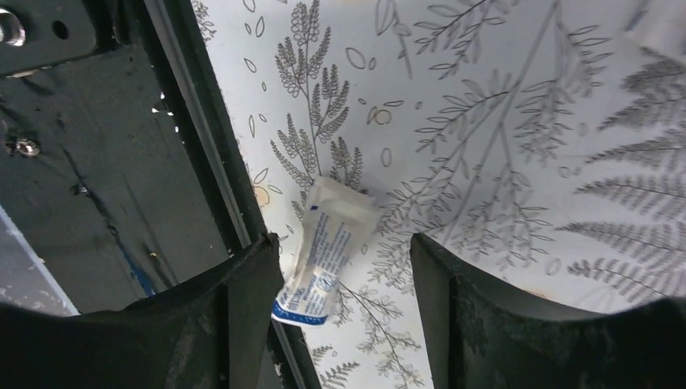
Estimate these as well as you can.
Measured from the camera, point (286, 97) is 5.4 inches away.
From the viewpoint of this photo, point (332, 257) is 6.1 inches away.
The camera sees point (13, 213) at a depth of 7.4 inches.
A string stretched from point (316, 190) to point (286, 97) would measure 1.5 inches.
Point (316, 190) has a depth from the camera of 5.7 inches.
